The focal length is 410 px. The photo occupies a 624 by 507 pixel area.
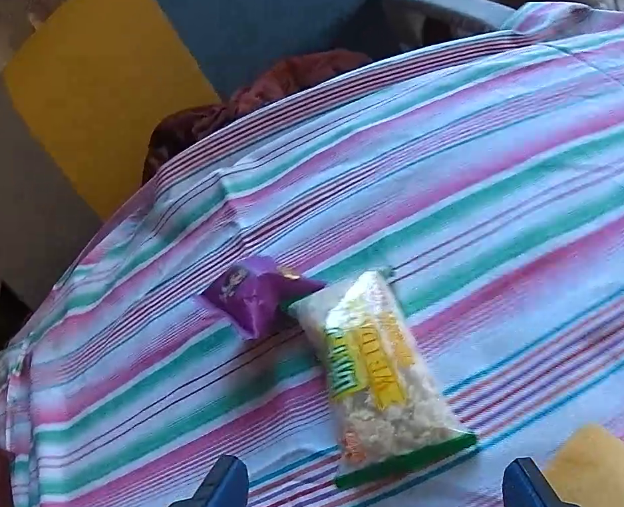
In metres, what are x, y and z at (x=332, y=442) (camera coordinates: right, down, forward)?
(0.008, 0.083, 0.168)

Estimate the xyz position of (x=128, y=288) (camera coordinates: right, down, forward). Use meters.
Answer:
(-0.160, 0.022, 0.329)

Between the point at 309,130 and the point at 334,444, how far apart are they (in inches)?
10.34

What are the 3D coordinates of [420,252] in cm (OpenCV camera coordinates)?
(5.8, -0.1, 21.6)

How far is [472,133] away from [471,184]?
0.179 ft

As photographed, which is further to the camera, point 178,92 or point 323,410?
point 178,92

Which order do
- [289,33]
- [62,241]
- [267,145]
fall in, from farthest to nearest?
1. [62,241]
2. [289,33]
3. [267,145]

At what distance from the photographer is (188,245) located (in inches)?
12.58

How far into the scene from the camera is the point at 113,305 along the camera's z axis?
32.8cm

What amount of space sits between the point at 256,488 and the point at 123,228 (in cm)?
32.7

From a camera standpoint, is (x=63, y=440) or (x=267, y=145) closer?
(x=63, y=440)

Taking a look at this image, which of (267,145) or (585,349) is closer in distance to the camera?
(585,349)

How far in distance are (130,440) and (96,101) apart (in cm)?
74.3

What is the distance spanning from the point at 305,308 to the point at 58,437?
239 millimetres

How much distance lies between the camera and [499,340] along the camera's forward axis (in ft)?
0.538

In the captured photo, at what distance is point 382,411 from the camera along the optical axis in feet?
0.479

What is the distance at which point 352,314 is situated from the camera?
180 millimetres

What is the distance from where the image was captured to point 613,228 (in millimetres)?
171

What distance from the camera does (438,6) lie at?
20.05 inches

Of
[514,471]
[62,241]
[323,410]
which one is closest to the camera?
[514,471]

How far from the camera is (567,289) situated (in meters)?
0.163

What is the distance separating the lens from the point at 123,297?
32.5cm
